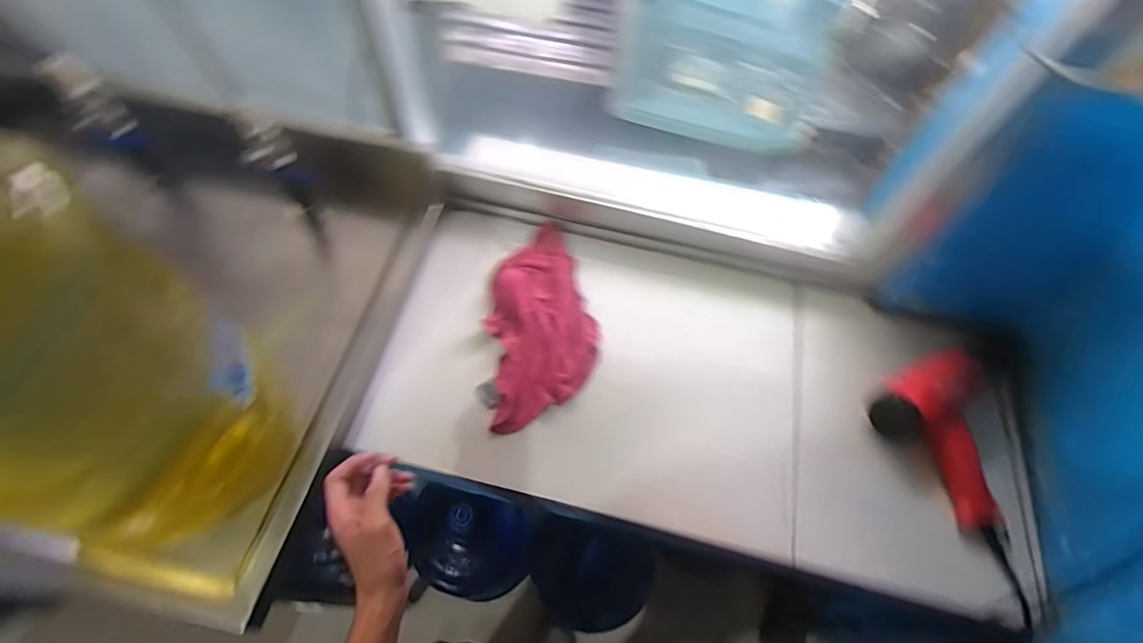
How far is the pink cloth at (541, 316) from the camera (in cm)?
77.8
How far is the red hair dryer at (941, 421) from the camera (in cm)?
68.8
